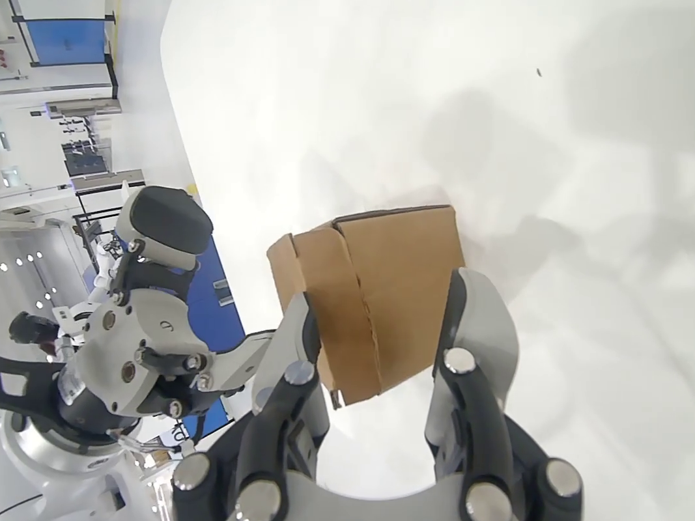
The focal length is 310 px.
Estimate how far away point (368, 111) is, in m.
0.201
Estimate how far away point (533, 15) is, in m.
0.120
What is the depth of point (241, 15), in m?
0.273
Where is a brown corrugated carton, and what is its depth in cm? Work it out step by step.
Pixel: (373, 275)
Edge pixels: (355, 215), (403, 381)
Span in the image = √((403 - 355)² + (381 - 215)²) = 173 px
Real span ≈ 7.9 cm
Distance = focal length × real span / span in the image = 310 × 7.9 / 173 = 14.2 cm
